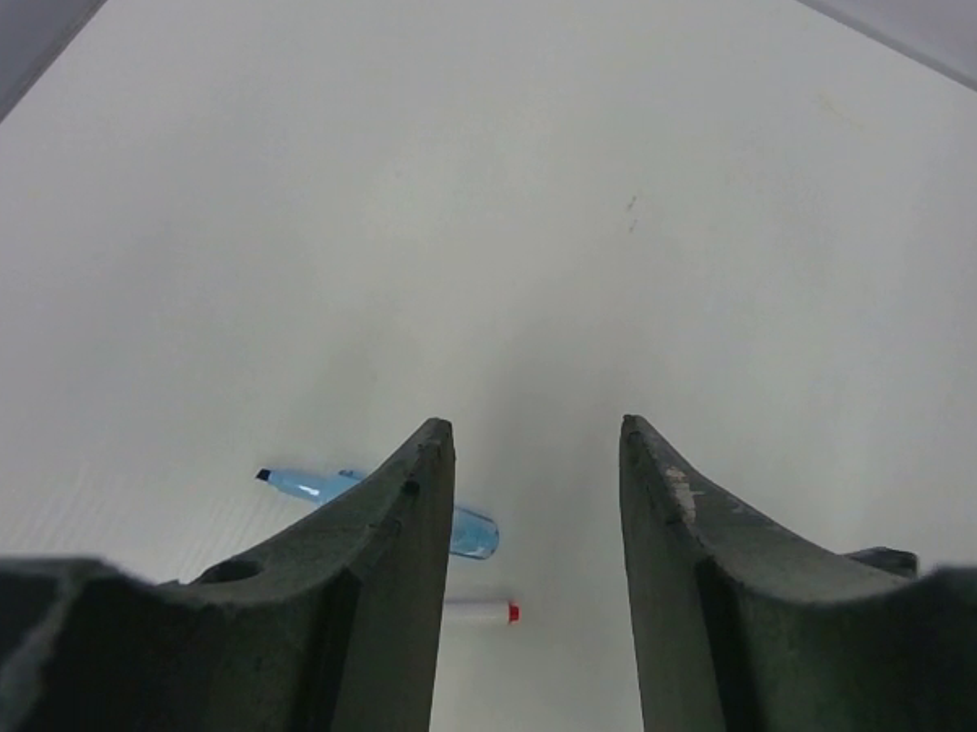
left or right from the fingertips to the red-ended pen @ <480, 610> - Left.
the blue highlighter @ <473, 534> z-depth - 34.3 centimetres.
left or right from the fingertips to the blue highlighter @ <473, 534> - Left.
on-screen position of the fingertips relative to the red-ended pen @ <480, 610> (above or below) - Above.
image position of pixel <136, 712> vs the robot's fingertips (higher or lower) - Lower.
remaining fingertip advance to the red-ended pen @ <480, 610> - 3.5 centimetres.
